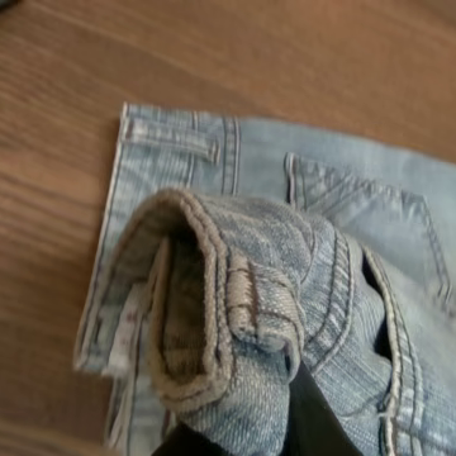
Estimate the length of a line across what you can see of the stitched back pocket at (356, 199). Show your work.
True span ≈ 12.8 cm
Edges: (288, 155), (442, 256)
Span in the image = √((442 − 288)² + (256 − 155)²) = 184 px
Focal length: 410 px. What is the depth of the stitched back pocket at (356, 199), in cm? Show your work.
Distance from the camera = focal length × true span ÷ span in the image = 410 × 12.8 ÷ 184 = 28.5 cm
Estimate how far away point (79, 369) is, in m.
0.198
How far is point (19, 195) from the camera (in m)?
0.208
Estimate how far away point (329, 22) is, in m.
0.311
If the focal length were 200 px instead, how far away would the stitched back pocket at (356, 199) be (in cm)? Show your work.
Distance from the camera = focal length × true span ÷ span in the image = 200 × 12.8 ÷ 184 = 13.9 cm
